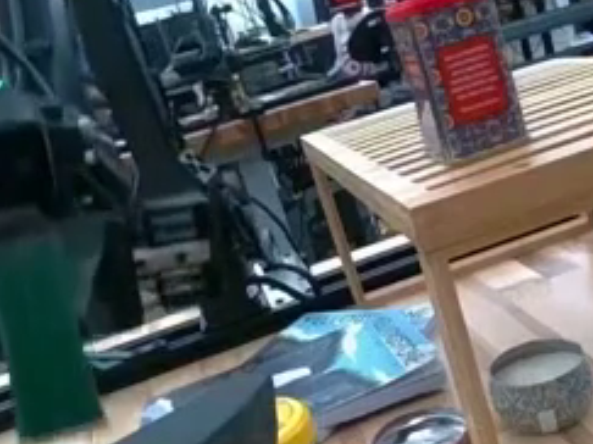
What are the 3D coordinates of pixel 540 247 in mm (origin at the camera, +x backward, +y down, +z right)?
(-726, 24, 232)

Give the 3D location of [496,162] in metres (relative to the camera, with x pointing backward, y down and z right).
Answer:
(-0.364, -0.028, 0.094)

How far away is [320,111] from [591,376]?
198.4cm

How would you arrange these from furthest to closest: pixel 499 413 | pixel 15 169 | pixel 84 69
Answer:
pixel 84 69 → pixel 499 413 → pixel 15 169

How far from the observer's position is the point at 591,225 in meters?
0.737

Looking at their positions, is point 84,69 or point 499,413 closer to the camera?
point 499,413

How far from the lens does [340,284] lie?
0.794 meters

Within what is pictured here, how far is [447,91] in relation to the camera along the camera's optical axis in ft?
1.261

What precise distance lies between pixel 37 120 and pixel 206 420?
325mm

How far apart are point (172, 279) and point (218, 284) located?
1.049 ft

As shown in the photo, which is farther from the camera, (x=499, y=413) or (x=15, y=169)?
(x=499, y=413)

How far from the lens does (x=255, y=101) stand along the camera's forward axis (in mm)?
2418

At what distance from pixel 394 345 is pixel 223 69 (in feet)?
6.053

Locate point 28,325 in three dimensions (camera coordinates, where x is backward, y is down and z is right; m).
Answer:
(-0.317, 0.040, -0.099)

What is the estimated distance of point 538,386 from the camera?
1.386ft

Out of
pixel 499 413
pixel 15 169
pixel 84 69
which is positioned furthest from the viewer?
pixel 84 69

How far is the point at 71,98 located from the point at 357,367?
266 millimetres

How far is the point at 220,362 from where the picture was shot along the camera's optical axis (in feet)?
2.396

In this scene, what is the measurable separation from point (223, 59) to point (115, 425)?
5.854 feet

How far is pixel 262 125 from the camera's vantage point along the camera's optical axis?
2.342m

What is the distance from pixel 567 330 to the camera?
0.546m

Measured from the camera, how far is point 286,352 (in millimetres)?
668
